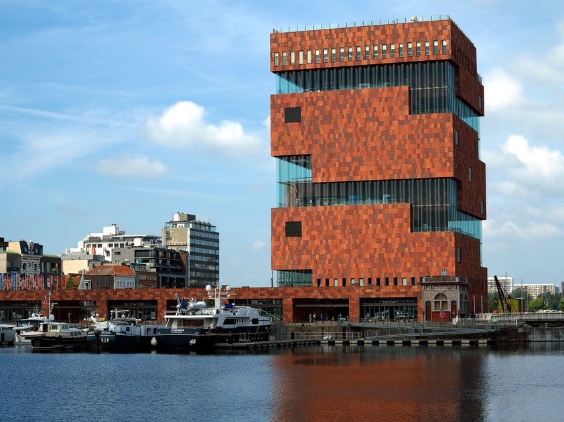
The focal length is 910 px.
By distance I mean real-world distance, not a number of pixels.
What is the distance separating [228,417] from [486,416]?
73.0 feet

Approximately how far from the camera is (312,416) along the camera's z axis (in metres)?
79.2

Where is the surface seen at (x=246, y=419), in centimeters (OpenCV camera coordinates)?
(-300, 1785, 7806)

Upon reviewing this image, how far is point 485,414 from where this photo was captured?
79812 millimetres

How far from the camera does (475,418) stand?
77500mm

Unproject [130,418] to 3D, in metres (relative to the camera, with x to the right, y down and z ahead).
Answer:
(-13.18, 18.12, 79.75)

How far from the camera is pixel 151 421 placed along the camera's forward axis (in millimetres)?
78188

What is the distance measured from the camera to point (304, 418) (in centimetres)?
7819

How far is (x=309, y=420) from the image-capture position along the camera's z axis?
77.1 meters

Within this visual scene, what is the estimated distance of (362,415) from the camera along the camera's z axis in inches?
3118

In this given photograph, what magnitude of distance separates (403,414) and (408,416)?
1.17m

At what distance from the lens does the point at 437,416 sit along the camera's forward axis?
77625 mm

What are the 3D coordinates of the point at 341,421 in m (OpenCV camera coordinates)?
(5.00, 17.61, 76.31)

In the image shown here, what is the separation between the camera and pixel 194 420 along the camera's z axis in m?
78.0
